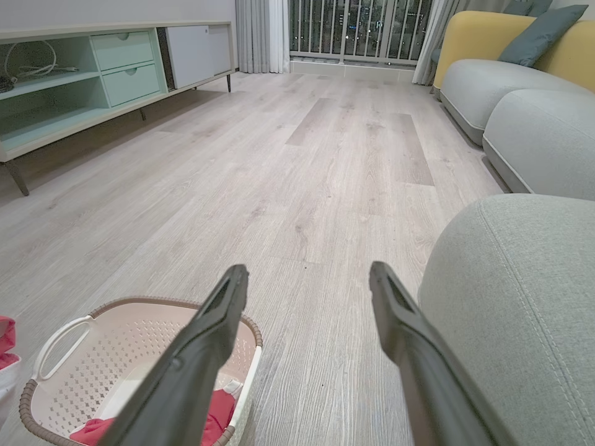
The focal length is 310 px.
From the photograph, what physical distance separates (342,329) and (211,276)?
0.36 meters

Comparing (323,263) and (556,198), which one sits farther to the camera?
(323,263)

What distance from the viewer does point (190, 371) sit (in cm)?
7.3

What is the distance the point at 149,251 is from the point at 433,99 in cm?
287.7

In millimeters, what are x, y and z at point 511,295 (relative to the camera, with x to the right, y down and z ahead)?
(230, 78, 325)

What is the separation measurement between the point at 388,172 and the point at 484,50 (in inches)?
78.93

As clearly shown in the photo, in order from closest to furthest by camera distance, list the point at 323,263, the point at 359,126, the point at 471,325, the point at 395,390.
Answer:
the point at 471,325 < the point at 395,390 < the point at 323,263 < the point at 359,126

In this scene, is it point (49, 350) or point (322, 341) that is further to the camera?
point (322, 341)

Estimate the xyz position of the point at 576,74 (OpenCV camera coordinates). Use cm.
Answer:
(169.5, -90.9, 178.4)

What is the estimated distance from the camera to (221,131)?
1.89 metres

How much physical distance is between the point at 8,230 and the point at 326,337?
41.86 inches

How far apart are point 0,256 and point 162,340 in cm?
68.7

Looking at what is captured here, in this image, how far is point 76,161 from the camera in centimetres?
145.9

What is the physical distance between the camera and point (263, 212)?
3.633 feet

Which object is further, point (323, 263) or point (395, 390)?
point (323, 263)

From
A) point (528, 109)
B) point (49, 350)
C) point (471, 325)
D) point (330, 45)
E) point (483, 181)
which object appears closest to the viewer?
point (471, 325)

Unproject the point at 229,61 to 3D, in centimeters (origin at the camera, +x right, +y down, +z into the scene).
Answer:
(-57.2, -134.8, 259.5)

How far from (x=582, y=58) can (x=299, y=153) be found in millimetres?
1813

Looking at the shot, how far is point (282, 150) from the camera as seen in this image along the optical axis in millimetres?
1638

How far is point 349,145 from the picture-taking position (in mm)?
1722

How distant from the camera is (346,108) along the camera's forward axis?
2.48 metres

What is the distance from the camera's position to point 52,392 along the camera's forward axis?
1.450ft

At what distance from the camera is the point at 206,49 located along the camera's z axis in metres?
2.20
